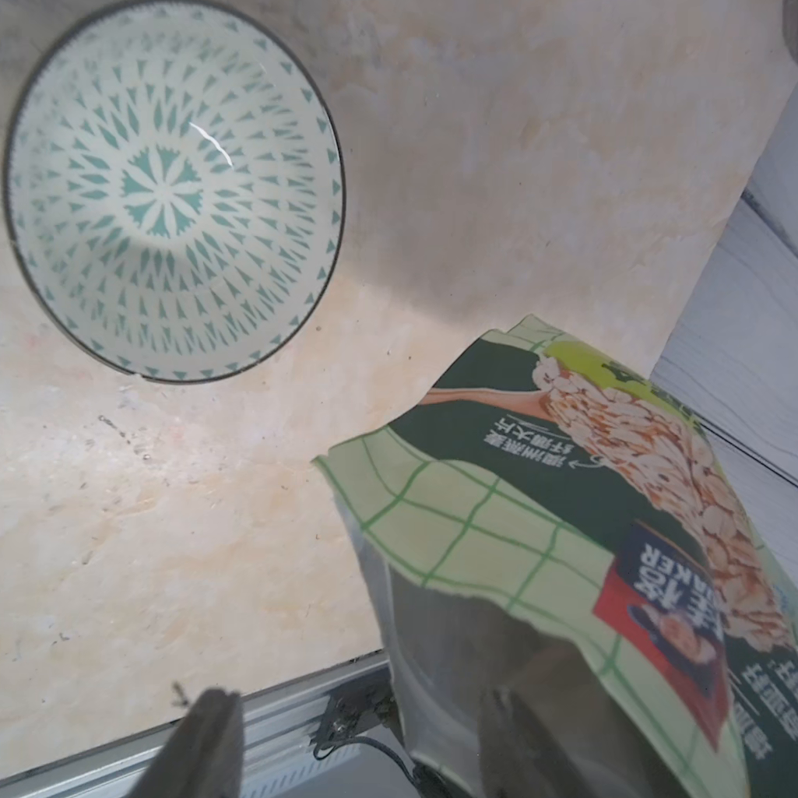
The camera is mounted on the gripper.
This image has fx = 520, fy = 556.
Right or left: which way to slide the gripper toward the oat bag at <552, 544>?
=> My answer: right.
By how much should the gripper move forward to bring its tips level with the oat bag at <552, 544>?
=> Still 1.7 inches.
